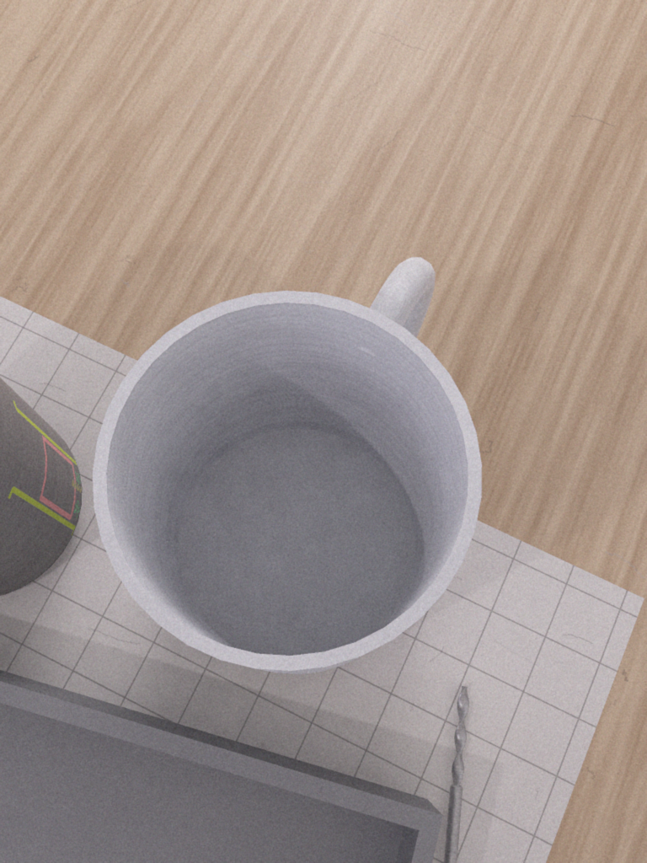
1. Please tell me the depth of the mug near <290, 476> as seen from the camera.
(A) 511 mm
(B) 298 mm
(B) 298 mm
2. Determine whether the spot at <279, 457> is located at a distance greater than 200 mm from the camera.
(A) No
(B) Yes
(B) Yes
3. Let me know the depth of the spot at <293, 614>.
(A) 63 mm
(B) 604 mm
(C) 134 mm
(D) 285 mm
(D) 285 mm
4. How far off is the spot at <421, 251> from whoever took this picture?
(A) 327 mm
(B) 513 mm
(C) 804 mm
(A) 327 mm
